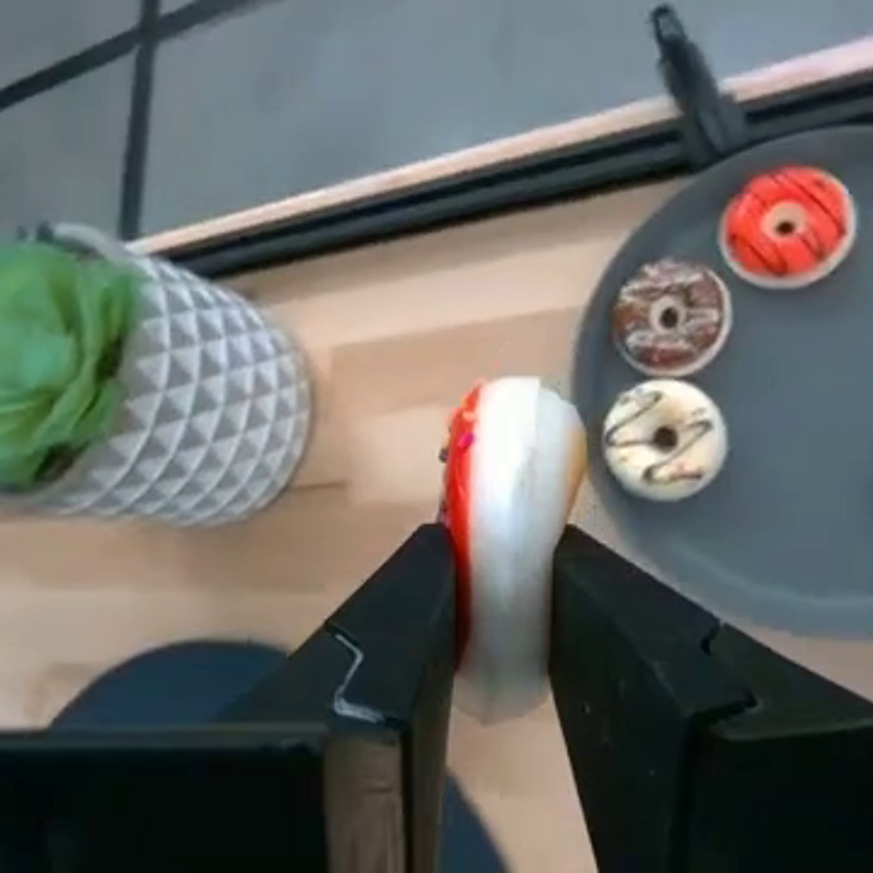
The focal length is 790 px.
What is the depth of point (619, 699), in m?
0.07
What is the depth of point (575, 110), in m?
1.33
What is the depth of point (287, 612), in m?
0.42
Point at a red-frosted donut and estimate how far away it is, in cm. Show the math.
Position in the image: (789, 219)
Endpoints: (786, 168), (786, 287)
Size in pixels = 287 - 168 = 119 px
Actual size ≈ 4.8 cm
Distance from the camera = focal length × actual size / size in pixels = 790 × 4.8 / 119 = 31.9 cm
